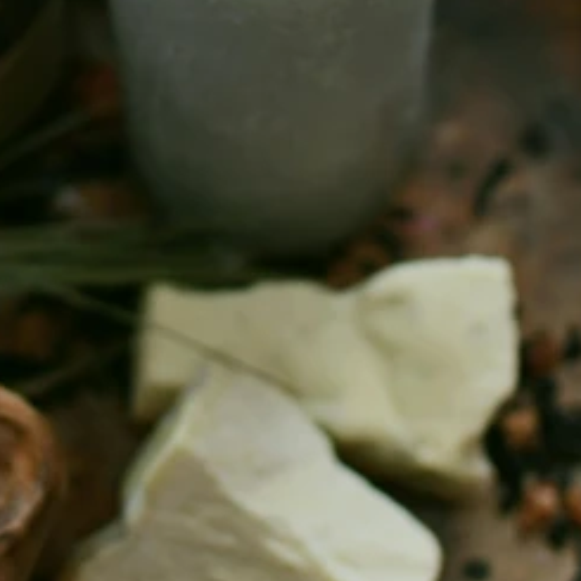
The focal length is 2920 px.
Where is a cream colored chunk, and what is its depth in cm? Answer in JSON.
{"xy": [245, 553], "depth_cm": 59.0}
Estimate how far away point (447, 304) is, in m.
0.628
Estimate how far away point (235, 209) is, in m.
0.643
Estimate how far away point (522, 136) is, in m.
0.672
